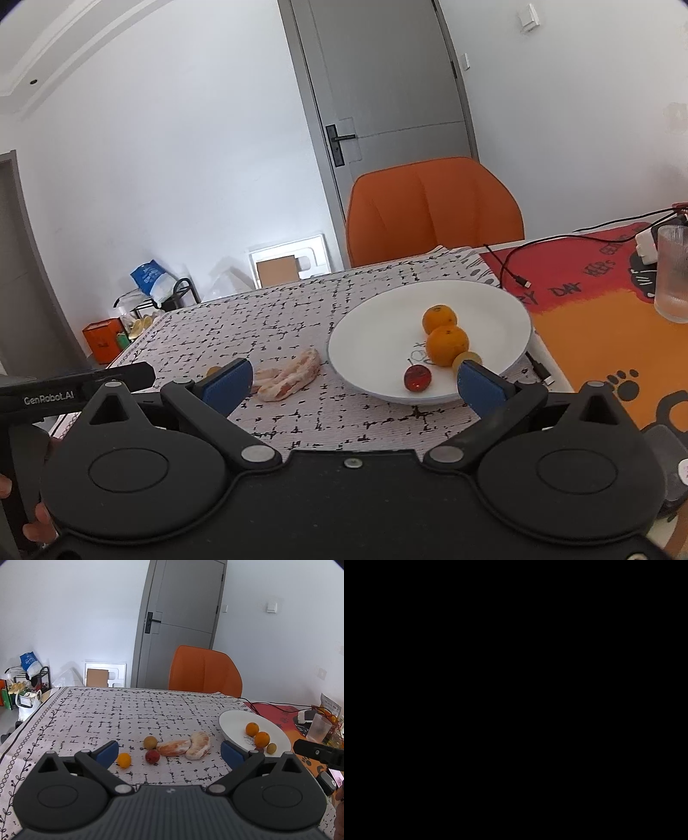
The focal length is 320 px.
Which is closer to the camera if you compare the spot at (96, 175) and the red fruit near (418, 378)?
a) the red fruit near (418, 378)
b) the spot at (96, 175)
a) the red fruit near (418, 378)

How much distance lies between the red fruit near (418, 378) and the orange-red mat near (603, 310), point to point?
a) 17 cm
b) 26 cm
b) 26 cm

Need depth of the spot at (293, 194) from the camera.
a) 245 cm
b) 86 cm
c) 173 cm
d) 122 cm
c) 173 cm

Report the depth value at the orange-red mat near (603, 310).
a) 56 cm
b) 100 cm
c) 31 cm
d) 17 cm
c) 31 cm

